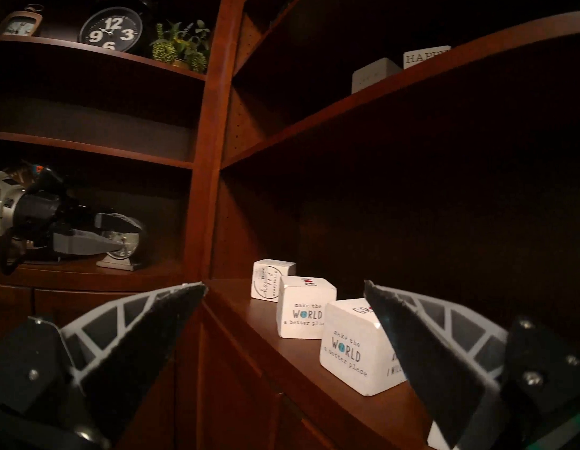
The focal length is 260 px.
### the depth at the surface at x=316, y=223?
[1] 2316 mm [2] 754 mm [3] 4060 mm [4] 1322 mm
2

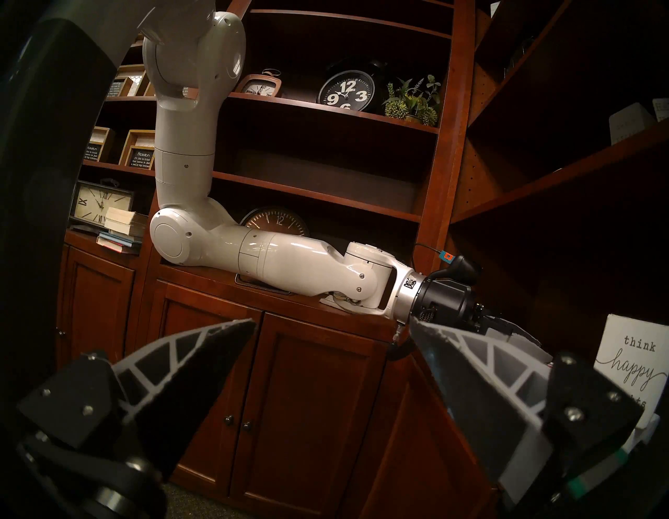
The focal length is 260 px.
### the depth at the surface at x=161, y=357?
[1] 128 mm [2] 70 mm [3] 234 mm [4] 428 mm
2

